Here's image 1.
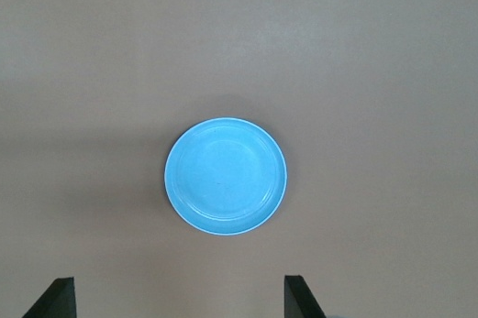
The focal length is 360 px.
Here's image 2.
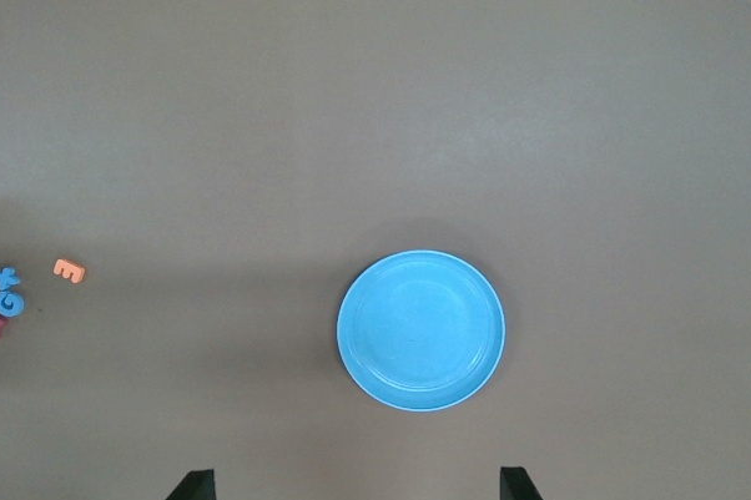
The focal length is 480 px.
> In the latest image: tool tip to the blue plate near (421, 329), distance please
42.5 centimeters
